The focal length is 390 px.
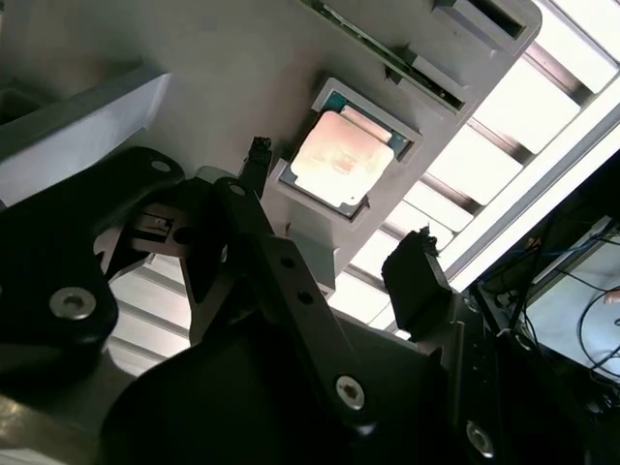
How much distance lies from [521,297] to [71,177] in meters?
1.121

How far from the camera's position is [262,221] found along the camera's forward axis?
10.1 cm

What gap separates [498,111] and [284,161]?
0.117m

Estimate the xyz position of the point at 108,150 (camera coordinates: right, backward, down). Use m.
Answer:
(-0.085, -0.163, -0.034)

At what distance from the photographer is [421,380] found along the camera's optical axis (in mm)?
82

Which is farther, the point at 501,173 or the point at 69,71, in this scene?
the point at 501,173

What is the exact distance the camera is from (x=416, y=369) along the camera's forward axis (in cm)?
8.5

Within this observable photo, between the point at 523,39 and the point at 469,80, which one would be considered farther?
the point at 469,80

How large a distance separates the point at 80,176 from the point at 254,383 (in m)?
0.061

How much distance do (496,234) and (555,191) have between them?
0.042 meters

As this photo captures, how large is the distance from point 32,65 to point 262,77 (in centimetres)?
11.5

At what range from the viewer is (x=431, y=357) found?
9.1 centimetres

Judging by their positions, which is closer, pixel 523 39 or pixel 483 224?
pixel 523 39

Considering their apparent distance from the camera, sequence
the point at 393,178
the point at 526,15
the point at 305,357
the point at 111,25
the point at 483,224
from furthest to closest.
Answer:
the point at 483,224, the point at 393,178, the point at 111,25, the point at 526,15, the point at 305,357

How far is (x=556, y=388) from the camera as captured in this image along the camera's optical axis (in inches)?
3.57

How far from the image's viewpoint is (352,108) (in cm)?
18.6

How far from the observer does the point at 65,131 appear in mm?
117

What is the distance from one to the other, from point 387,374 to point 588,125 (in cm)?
20.6

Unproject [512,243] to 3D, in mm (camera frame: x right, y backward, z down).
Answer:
(133, -249, 8)

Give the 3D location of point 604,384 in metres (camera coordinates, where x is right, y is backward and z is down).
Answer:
(1.178, -1.509, 0.609)

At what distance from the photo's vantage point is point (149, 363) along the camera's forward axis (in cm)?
31.7

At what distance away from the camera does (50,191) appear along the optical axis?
7.9 cm

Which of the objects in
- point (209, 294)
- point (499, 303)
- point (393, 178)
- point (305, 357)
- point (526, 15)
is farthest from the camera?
point (499, 303)
